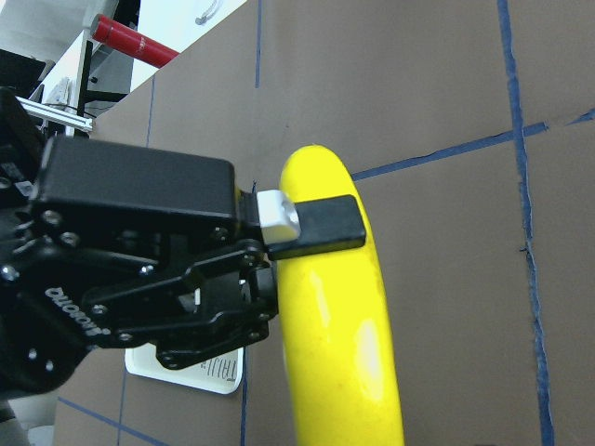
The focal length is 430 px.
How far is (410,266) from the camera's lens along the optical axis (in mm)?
467

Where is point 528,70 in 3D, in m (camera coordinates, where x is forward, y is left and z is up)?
(0.412, -0.221, 0.146)

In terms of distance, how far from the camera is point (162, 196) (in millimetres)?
148

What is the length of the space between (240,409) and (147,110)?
0.74m

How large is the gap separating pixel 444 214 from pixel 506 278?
0.292 ft

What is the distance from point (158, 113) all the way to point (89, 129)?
435mm

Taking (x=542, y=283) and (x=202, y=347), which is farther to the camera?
(x=542, y=283)

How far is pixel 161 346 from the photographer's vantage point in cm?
19.4

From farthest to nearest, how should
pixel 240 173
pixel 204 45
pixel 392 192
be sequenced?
pixel 204 45
pixel 240 173
pixel 392 192

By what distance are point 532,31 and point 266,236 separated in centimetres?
39.7

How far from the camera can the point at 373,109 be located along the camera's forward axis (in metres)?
0.54

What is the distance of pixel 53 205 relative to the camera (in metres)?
0.14

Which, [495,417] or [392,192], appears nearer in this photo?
[495,417]

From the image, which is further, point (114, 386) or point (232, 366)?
point (114, 386)

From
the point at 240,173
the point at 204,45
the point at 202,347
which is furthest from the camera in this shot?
the point at 204,45

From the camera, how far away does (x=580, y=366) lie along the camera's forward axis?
0.34m

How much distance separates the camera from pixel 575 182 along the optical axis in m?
0.37

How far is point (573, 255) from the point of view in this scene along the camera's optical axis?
1.181 ft

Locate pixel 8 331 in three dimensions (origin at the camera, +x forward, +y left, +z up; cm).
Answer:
(16.3, 11.0, -4.2)

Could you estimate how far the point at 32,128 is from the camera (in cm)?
17.1

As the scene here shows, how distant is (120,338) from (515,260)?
0.34 m

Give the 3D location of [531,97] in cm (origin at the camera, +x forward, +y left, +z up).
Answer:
(40.6, -22.0, 11.8)

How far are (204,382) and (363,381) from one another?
23.88 inches
